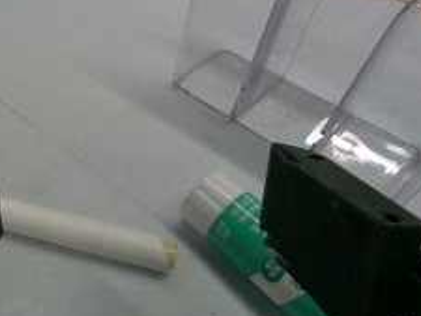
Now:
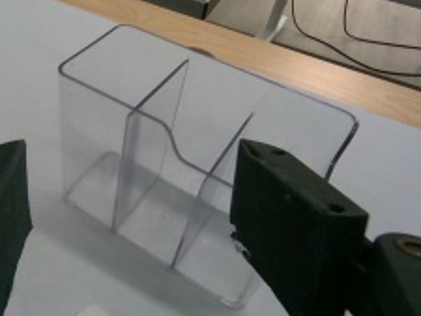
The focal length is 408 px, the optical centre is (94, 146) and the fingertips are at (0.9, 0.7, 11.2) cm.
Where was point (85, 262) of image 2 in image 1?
[198, 147]
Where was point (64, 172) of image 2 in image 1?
[177, 64]
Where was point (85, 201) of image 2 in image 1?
[198, 89]
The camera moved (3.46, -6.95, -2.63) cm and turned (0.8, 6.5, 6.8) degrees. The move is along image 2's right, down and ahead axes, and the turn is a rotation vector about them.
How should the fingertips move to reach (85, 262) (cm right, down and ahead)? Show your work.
Match in image 1: (198, 147)
Lens distortion: small
Without the rotation = (198, 147) rotated by (-0.8, -6.5, -6.8) degrees = (150, 143)
Shift in y = 143 − 262 = -119 px
Pixels from centre = 143 − 146 = -3 px
Depth = (focal length × move down − pixels from centre × move ahead) ÷ shift = (408 × (-6.95) − (-3) × (-2.63)) ÷ (-119) = (-2835.6 − 7.89) ÷ (-119) = -2843.49 ÷ (-119) = 23.9 cm
Right of the camera = (x − centre x) × depth ÷ focal length = (85 − 94) × 23.9 ÷ 408 = -0.5 cm
Down from the camera = (y − centre y) × depth ÷ focal length = (262 − 146) × 23.9 ÷ 408 = 6.8 cm
Offset = (right, down, depth) − fingertips = (-0.5, 6.8, 23.9) − (0.9, 0.7, 11.2) = (-1.4, 6.1, 12.7) cm
Between the fingers? no
